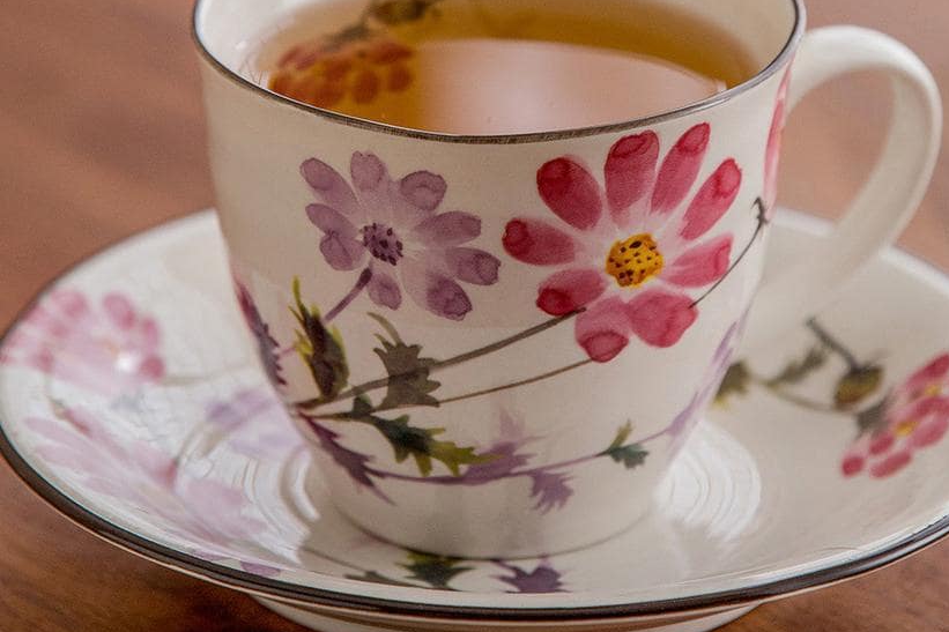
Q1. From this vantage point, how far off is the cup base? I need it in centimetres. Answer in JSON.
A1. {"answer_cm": 36.8}

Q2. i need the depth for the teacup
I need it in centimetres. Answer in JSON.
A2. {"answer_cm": 34.2}

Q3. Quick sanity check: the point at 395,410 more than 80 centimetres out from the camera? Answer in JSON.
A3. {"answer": false}

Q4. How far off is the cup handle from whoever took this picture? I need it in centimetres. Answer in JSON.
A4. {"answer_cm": 39.1}

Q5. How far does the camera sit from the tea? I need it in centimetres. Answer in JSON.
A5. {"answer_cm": 40.1}

